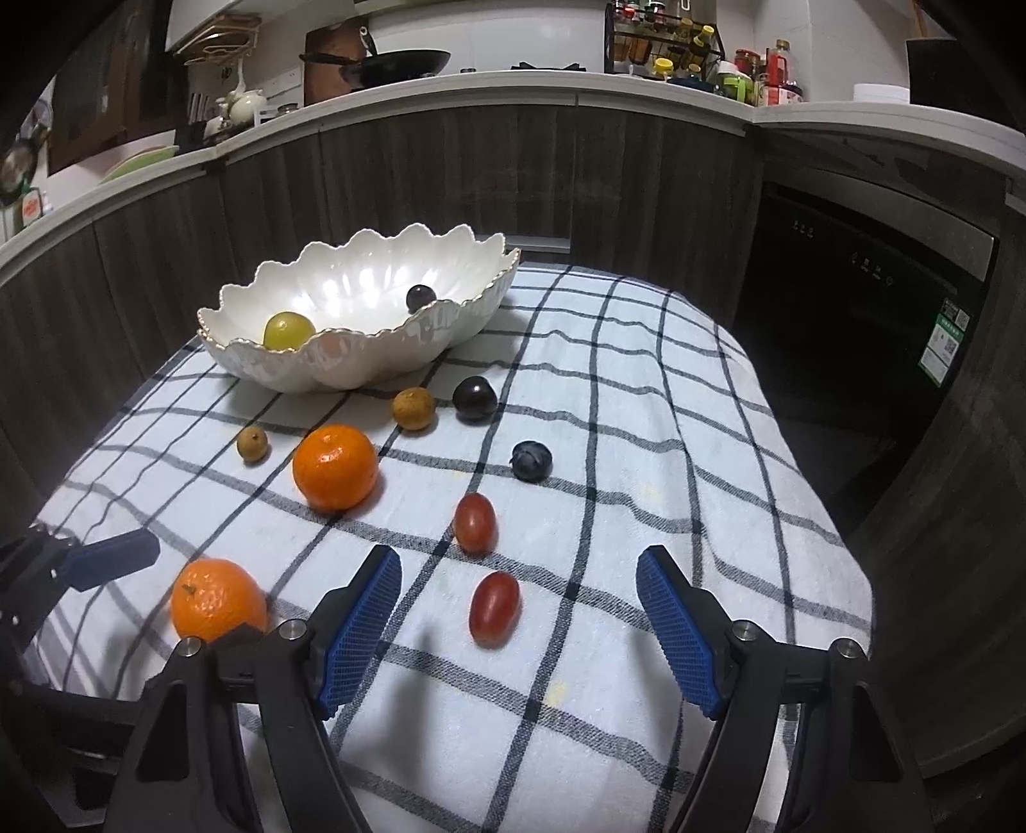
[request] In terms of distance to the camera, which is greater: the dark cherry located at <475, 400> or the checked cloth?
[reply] The dark cherry
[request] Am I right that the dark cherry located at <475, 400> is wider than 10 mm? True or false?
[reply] True
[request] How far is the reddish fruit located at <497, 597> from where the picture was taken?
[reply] 138 mm
